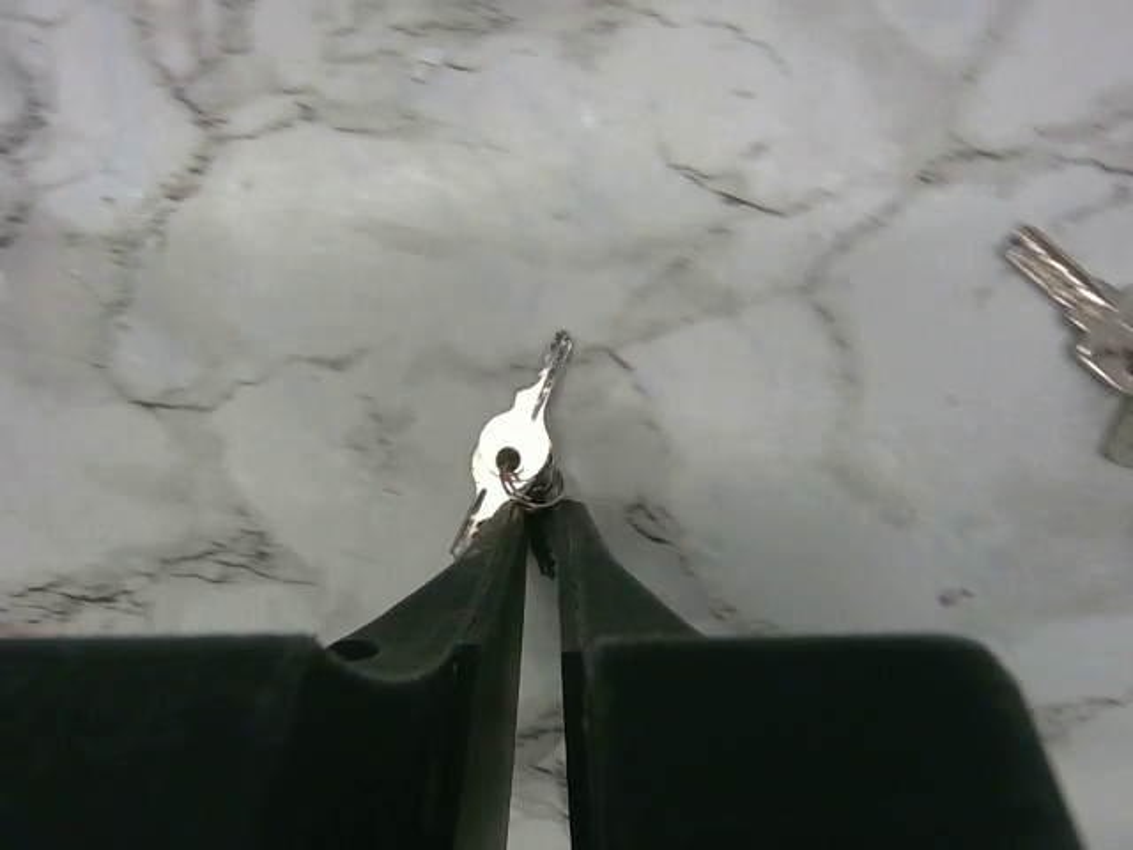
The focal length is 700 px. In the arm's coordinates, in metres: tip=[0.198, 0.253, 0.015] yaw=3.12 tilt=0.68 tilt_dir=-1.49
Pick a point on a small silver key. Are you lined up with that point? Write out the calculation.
Small silver key: pixel (1100, 309)
Where the gripper would land if lowered vertically: (545, 515)
Offset right in the picture ≈ 0.111 m
Offset up in the picture ≈ 0.044 m
Picture right, in the arm's axes = (cos(yaw), sin(yaw)) = (cos(3.12), sin(3.12)) = (-1.000, 0.022)
Picture up, in the arm's axes = (-sin(yaw), cos(yaw)) = (-0.022, -1.000)
Move = offset right × picture right + offset up × picture up = 0.111 × (-1.000, 0.022) + 0.044 × (-0.022, -1.000) = (-0.112, -0.042) m
Target = tip + move = (0.198, 0.253) + (-0.112, -0.042) = (0.086, 0.211) m
Length of the move = √((-0.112)² + (-0.042)²) = 0.120 m
Lined up (within 0.02 m)? 0.120 ≥ 0.02, so no
